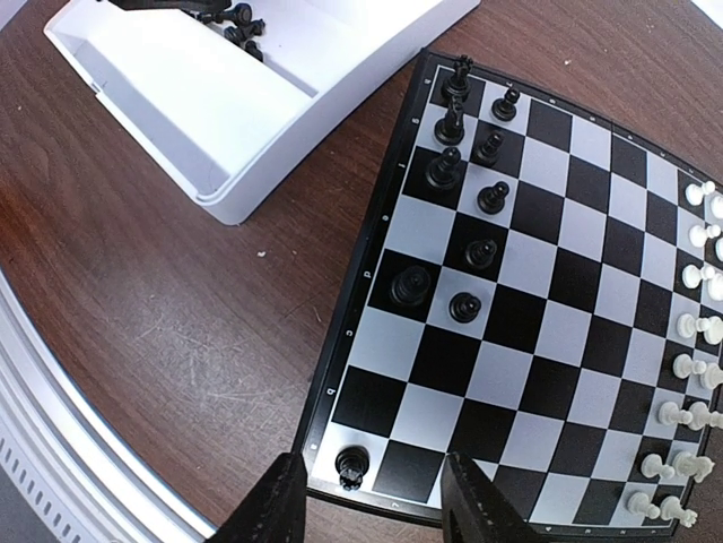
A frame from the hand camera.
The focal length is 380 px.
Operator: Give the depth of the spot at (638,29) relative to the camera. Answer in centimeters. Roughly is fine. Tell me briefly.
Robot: Approximately 25 cm.
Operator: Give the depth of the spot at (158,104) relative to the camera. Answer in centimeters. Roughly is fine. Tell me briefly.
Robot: Approximately 23 cm.
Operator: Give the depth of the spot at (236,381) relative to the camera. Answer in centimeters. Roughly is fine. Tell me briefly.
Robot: Approximately 20 cm.
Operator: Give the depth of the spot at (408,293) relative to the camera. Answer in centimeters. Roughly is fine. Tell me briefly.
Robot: Approximately 19 cm.
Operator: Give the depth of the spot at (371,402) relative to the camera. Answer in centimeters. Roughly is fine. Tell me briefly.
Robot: Approximately 19 cm.
